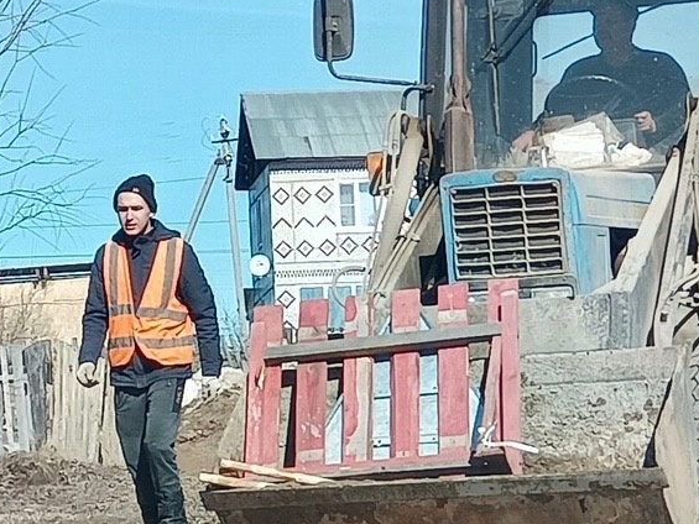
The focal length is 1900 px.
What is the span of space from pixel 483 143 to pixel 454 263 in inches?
49.4

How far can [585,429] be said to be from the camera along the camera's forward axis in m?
6.81

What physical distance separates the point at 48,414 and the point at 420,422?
10.0 metres

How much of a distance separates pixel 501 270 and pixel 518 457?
1.28m

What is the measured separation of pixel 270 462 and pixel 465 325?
2.88 ft

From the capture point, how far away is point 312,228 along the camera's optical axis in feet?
182

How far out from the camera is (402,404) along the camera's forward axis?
6.88 meters

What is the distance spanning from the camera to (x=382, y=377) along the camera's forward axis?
7.03 meters

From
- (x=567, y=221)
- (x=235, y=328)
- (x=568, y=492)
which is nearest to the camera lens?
(x=568, y=492)

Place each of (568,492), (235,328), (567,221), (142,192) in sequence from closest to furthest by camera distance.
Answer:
(568,492) → (567,221) → (142,192) → (235,328)

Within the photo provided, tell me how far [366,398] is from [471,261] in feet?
3.57

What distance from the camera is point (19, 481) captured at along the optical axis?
14342 millimetres

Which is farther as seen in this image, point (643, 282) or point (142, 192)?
point (142, 192)

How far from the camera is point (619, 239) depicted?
825 cm

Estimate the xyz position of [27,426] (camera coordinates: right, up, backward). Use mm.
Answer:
(-2755, -1417, -16175)

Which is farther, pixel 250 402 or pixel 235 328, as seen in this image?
pixel 235 328

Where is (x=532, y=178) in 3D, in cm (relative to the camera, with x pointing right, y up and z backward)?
(74, 34, -772)

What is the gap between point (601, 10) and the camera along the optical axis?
8957 millimetres

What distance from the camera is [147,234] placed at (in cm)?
908

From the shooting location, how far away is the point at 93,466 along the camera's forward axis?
52.6 ft

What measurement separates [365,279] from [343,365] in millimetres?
1194

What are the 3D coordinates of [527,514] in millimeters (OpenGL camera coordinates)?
(613, -872, -6596)
